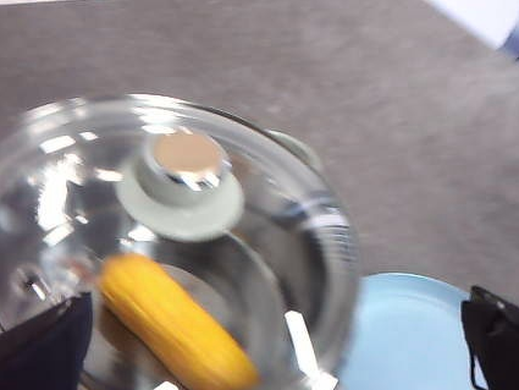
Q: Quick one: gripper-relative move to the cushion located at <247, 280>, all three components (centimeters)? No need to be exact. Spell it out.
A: No cushion in view
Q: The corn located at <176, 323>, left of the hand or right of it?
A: Left
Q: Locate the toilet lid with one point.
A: Not in this picture
